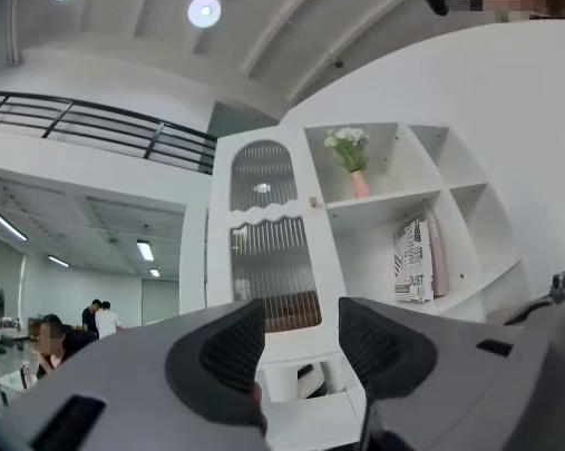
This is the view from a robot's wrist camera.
(1) If I drew a straight line from the door at column 272, row 267 to point column 229, row 236, how long would it be?
Solution: 12.9 cm
(2) Estimate how far the knob at column 312, row 202 lies from point column 190, row 127 in the physical scene.
Solution: 288.8 cm
(3) Is point column 147, row 175 at a shallower depth than the knob at column 312, row 202? Reply YES or NO.
Solution: NO
(4) point column 352, row 143 further from lens than the door at column 272, row 267
Reply YES or NO.
Solution: YES
(5) How far off is point column 395, row 141 from whoever took this picture?
Solution: 54.9 cm
